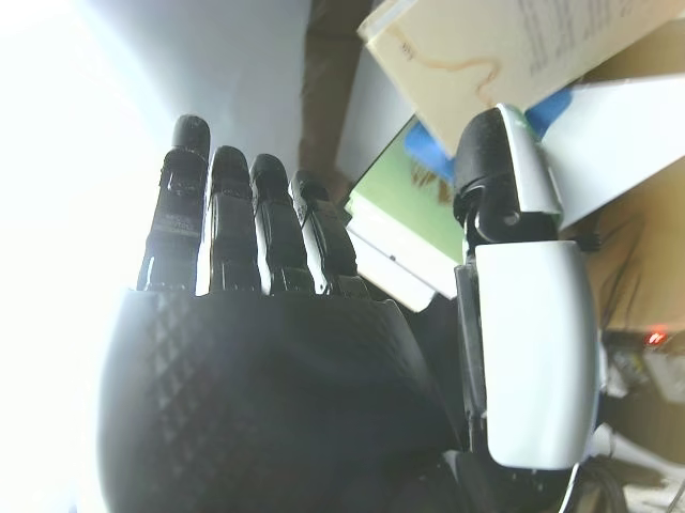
Distance of the surface at (648, 350) relative to the surface at (394, 202)?
62.6cm
What distance separates the surface at (394, 202) from the camera?
41.8cm
So how far away from us is the surface at (648, 350) in this picture?
67.5cm
